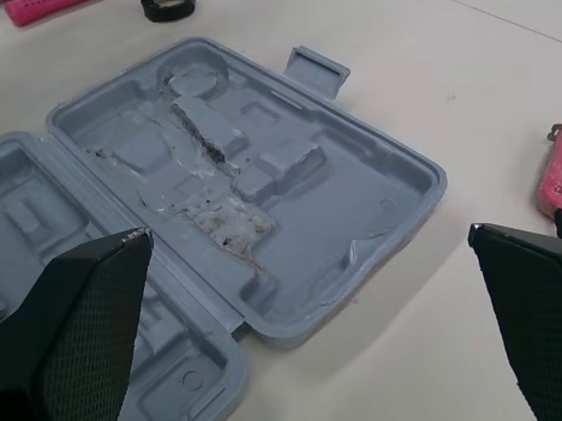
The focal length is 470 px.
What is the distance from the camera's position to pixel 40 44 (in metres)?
0.359

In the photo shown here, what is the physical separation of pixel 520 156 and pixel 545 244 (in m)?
0.204

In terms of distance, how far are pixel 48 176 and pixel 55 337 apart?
8.33 inches

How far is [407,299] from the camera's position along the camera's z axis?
8.20 inches

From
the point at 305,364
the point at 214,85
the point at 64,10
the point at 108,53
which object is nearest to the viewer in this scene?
the point at 305,364

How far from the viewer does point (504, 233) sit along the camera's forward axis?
0.295ft

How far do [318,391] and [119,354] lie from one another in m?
0.121

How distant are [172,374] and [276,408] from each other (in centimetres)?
4.2

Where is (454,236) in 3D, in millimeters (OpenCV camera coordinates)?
(83, 13, 230)

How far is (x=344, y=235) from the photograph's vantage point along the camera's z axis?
22.4 cm

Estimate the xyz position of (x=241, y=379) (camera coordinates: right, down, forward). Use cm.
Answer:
(-1.4, 6.0, 17.0)

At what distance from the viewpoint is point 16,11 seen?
1.210 feet

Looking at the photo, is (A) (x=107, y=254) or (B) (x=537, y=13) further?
(B) (x=537, y=13)

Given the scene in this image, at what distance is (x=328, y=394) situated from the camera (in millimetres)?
185

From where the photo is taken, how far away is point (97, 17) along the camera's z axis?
1.249 ft

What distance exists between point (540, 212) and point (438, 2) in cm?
21.4

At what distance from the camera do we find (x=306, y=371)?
0.191 meters

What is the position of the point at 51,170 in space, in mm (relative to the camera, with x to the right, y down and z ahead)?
(-121, -21, 244)

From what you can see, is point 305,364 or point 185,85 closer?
point 305,364

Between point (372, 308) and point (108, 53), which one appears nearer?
point (372, 308)

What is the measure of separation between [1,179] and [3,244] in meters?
0.046

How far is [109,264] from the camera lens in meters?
0.079

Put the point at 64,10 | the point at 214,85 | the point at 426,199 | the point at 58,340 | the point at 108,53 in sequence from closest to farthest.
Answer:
the point at 58,340 → the point at 426,199 → the point at 214,85 → the point at 108,53 → the point at 64,10
